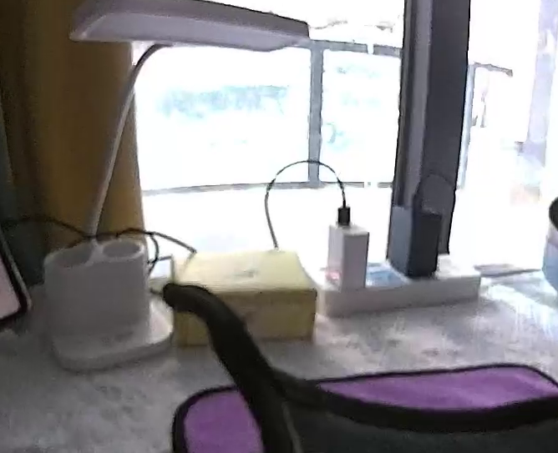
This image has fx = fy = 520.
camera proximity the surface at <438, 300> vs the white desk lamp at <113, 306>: white desk lamp at <113, 306>
